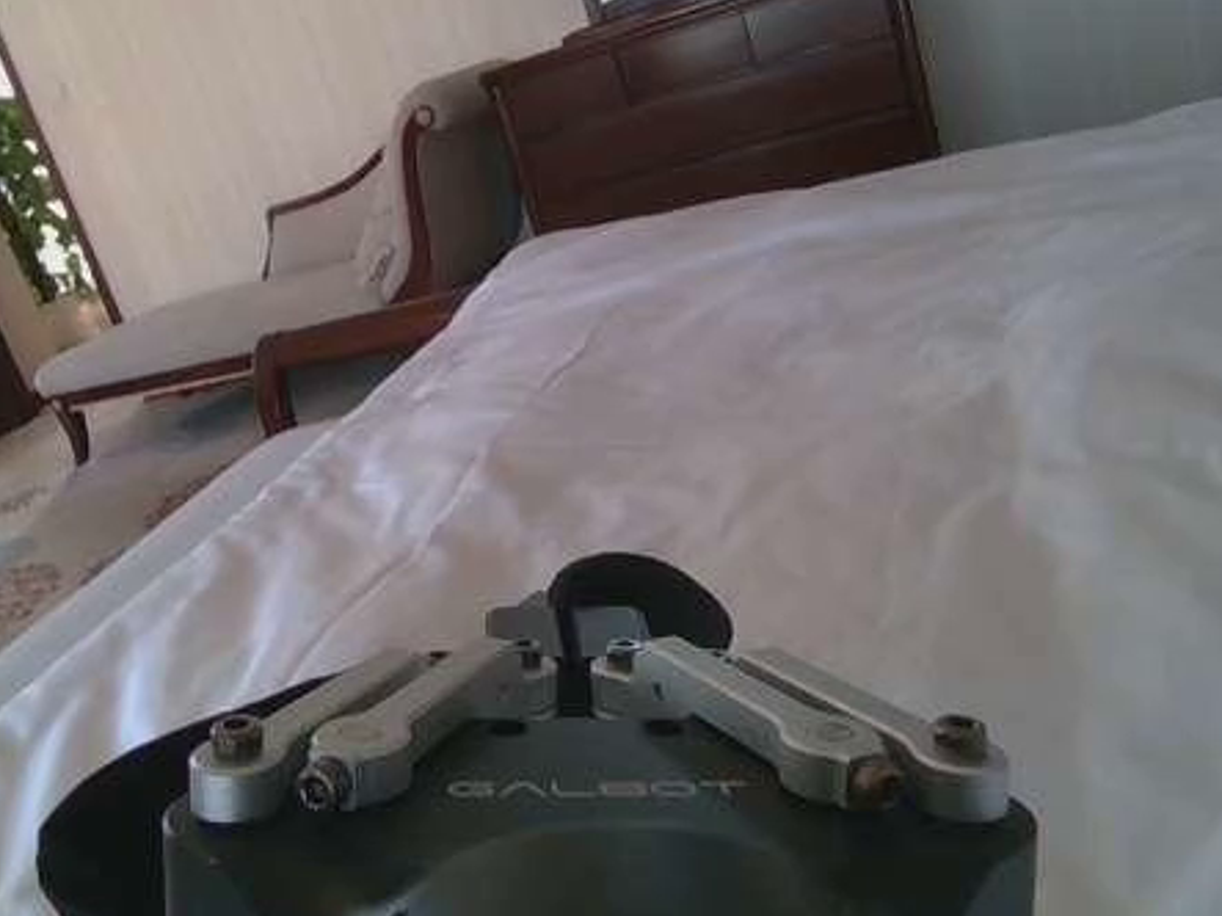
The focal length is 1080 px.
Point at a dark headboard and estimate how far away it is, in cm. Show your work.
Location: (779, 81)
Endpoints: (506, 134), (916, 46)
Apparent size = sqrt((916 - 506)^2 + (134 - 46)^2) = 419 px
Physical size ≈ 112.4 cm
Depth = focal length * physical size / apparent size = 1080 * 112.4 / 419 = 289.7 cm
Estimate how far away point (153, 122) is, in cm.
414.6
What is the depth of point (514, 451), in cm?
84.1
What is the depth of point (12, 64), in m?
4.28
